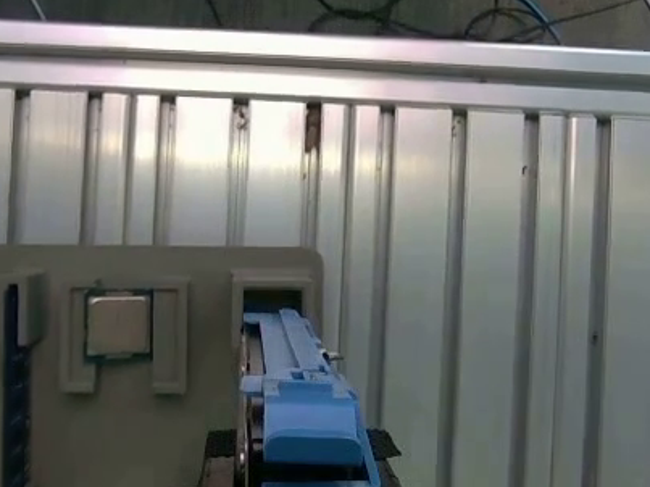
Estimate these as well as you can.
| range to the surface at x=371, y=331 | 36cm |
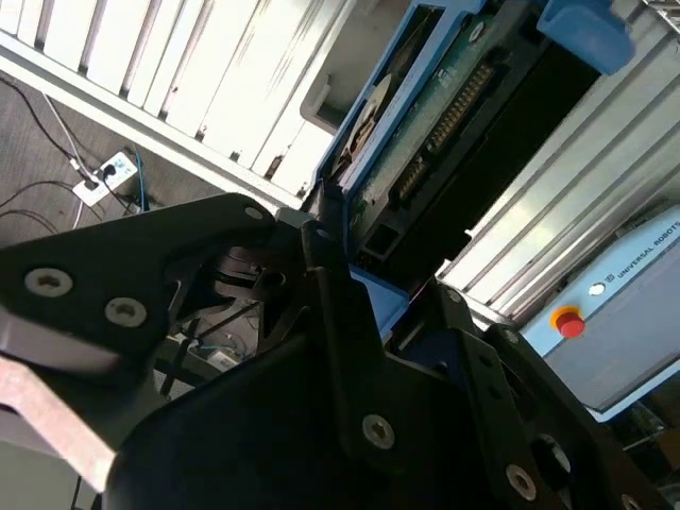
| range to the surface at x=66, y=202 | 140cm |
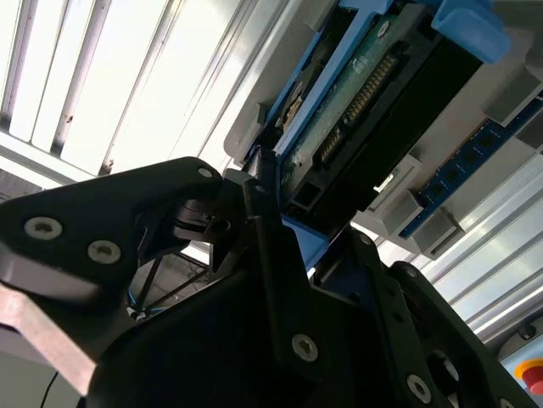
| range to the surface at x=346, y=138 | 11cm |
